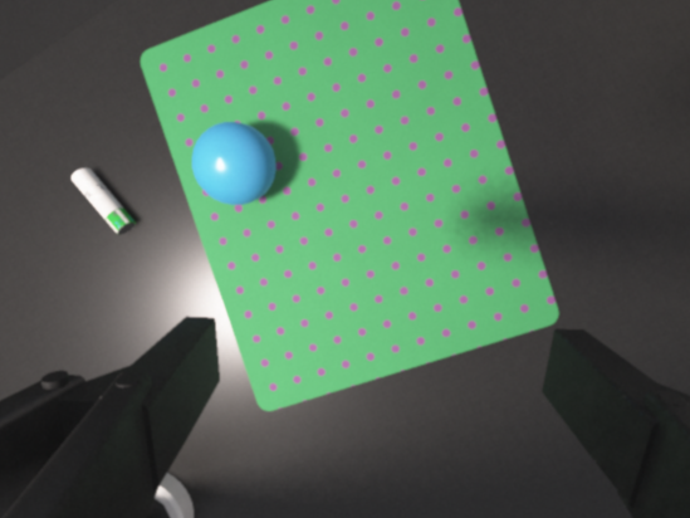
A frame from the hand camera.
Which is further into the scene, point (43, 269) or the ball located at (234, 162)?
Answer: point (43, 269)
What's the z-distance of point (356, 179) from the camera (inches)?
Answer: 14.2 in
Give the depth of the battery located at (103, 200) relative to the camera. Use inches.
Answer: 14.3 in
